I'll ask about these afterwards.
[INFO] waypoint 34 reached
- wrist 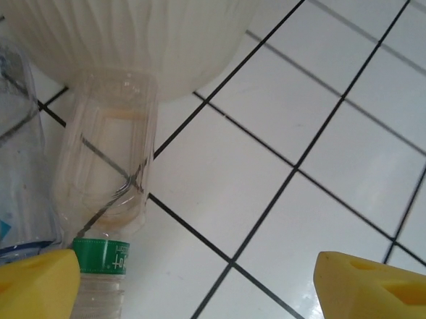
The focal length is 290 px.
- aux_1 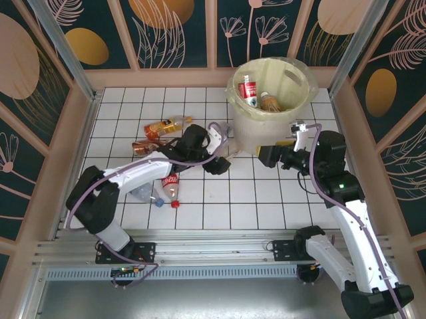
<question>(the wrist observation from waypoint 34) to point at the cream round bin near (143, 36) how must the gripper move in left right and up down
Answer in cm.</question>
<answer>The lateral and vertical move bringing the gripper in line with the cream round bin near (143, 36) is 3.2cm left and 6.3cm up.</answer>
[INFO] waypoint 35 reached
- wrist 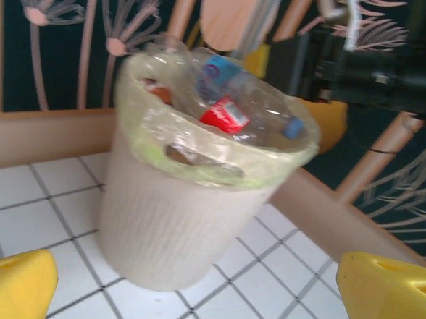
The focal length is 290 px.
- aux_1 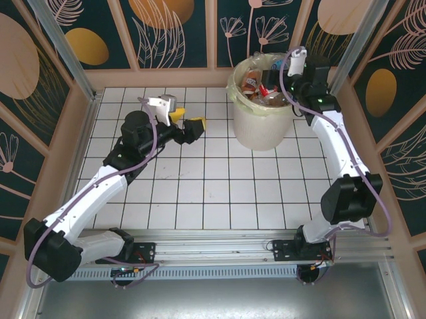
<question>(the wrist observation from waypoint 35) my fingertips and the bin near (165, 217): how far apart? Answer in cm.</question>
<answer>The gap between the jaw tips and the bin near (165, 217) is about 24.1cm.</answer>
